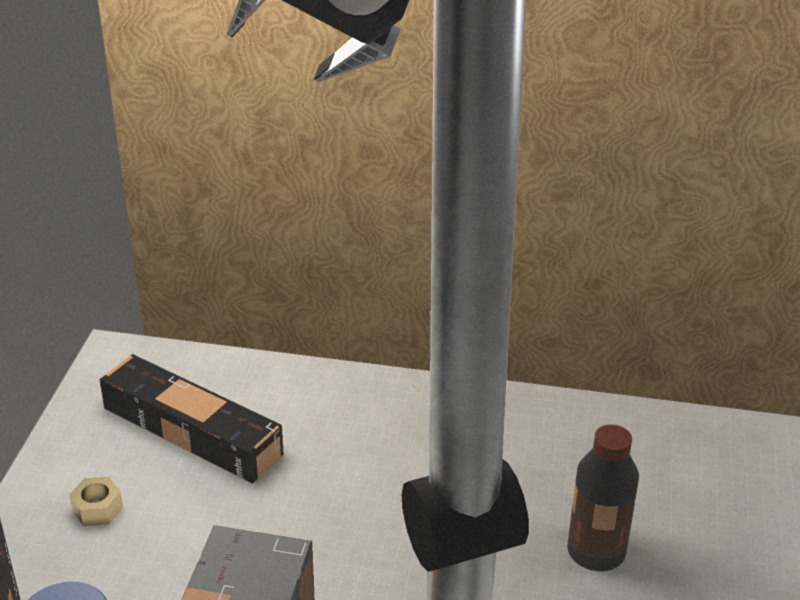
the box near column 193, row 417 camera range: 1183 millimetres
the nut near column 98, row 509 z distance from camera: 1117 millimetres
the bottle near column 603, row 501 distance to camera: 1044 millimetres
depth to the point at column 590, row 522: 1062 millimetres
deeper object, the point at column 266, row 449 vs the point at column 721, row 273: The point at column 721, row 273
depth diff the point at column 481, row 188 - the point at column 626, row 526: -364 millimetres
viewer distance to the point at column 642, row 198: 1314 millimetres
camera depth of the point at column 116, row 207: 3197 millimetres
